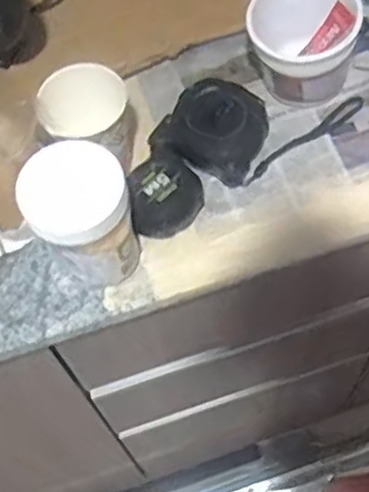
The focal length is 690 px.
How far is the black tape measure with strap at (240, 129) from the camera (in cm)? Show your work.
Endpoints: (150, 147), (362, 98)
Actual size: about 18.9 cm
Apparent size = sqrt((362 - 150)^2 + (147 - 98)^2) = 218 px
Depth = focal length * actual size / apparent size = 690 * 18.9 / 218 = 59.8 cm
